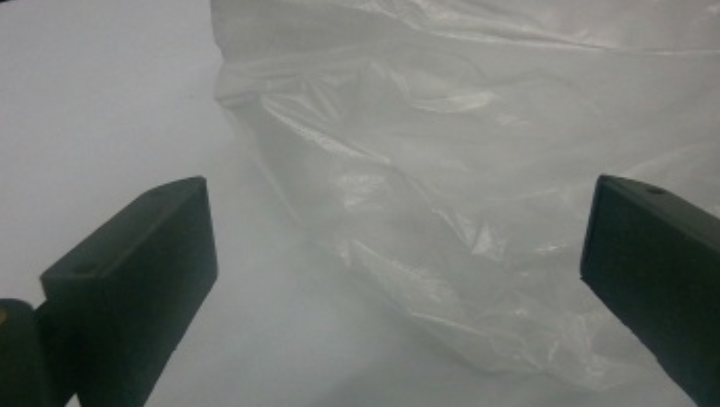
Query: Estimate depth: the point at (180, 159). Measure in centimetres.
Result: 18.9 centimetres
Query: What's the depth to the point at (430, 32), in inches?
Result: 4.4 inches
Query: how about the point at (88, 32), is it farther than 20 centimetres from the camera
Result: Yep
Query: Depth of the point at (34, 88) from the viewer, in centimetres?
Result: 24.0 centimetres
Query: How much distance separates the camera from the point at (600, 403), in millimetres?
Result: 109 millimetres
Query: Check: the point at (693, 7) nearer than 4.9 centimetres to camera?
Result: Nope
